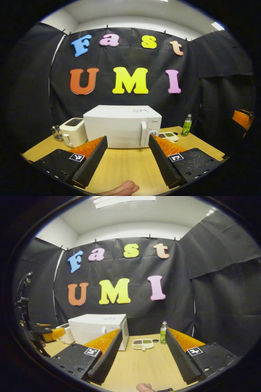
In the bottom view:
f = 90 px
How far away does the spot at 83,324 sit from the point where this was shot in mm?
About 526 millimeters
The spot at 171,269 and the microwave oven at 99,328: which is further from the camera?
The spot at 171,269
What's the range from the camera to the spot at 110,250 in mm?
About 996 millimeters
What's the depth of the spot at 127,251 in this frame in mm?
About 986 millimeters
Please report the distance between the lens and the spot at 145,246. Answer in mm.
About 983 millimeters
